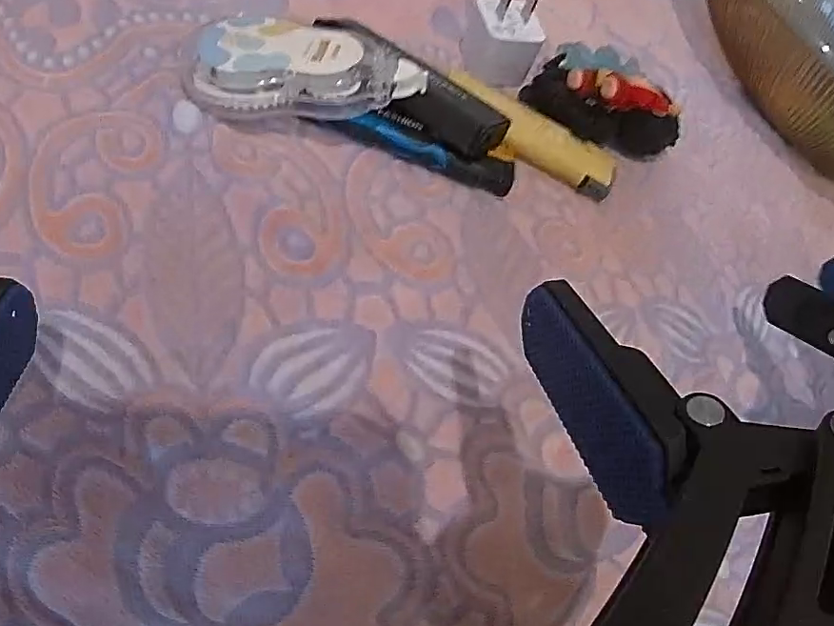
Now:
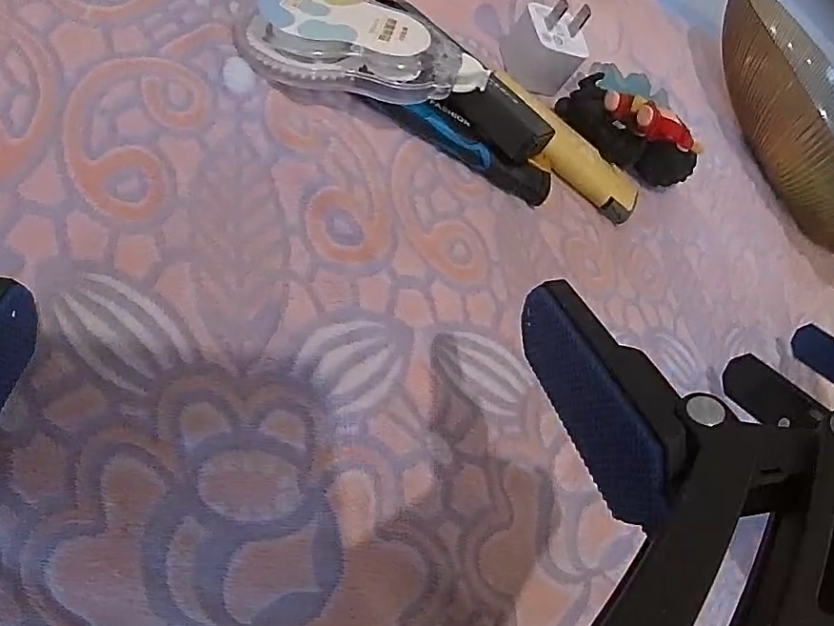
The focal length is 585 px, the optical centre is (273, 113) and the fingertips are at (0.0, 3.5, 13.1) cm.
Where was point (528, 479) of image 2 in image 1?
[512, 469]
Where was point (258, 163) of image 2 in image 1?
[209, 193]
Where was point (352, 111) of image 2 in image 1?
[302, 133]
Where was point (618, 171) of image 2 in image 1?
[594, 148]
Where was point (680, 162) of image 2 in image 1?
[660, 127]
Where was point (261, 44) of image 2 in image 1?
[205, 84]
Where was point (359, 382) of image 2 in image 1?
[318, 387]
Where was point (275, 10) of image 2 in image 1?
[213, 50]
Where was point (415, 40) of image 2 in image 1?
[347, 56]
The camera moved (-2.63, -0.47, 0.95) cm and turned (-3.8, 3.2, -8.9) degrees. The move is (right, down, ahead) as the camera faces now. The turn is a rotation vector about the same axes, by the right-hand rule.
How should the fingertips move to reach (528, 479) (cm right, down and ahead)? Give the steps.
Same point in image 1: (512, 469)
Lens distortion: too large to triangulate
Depth by eye ≈ 12.1 cm
Right of the camera ≈ 6.7 cm
Down from the camera ≈ 9.6 cm
Offset = (right, down, depth) - fingertips = (6.7, 9.6, 12.1) - (0.0, 3.5, 13.1) = (6.7, 6.1, -1.0) cm
Is that point where the fingertips would close? no
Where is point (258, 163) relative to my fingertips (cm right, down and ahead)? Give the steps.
Same point in image 1: (209, 193)
Lens distortion: small
With the camera's turn undone = (209, 193) rotated by (3.8, -3.2, 8.9) degrees = (168, 141)
Parallax in x = 168 - 258 = -90 px
Pixels from centre = 168 - 273 = -105 px
Depth = (focal length × move right - pixels from centre × move ahead) / parallax = (585 × (-2.63) - (-105) × 0.95) / (-90) = (-1538.55 - (-99.75)) / (-90) = -1438.8 / (-90) = 16.0 cm
Right of the camera = (x - centre x) × depth / focal length = (258 - 273) × 16.0 / 585 = -0.4 cm
Down from the camera = (y - centre y) × depth / focal length = (163 - 113) × 16.0 / 585 = 1.4 cm
Offset = (right, down, depth) - fingertips = (-0.4, 1.4, 16.0) - (0.0, 3.5, 13.1) = (-0.4, -2.1, 2.9) cm
Is that point where the fingertips would close? no
